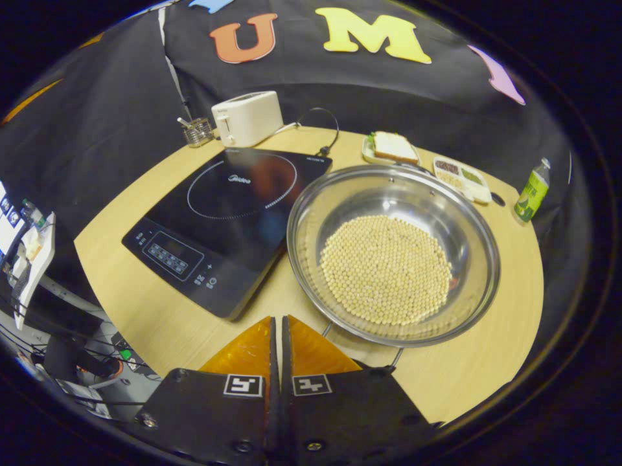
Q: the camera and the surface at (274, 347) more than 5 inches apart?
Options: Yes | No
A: No
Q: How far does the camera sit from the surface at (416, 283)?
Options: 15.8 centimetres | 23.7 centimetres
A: 23.7 centimetres
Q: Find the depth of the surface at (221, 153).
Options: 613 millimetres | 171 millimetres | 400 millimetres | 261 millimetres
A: 400 millimetres
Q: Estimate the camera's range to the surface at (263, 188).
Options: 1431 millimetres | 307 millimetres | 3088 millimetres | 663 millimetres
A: 307 millimetres
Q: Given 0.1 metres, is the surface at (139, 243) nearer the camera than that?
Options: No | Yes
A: No
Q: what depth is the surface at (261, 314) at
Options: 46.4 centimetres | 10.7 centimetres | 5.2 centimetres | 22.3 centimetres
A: 22.3 centimetres
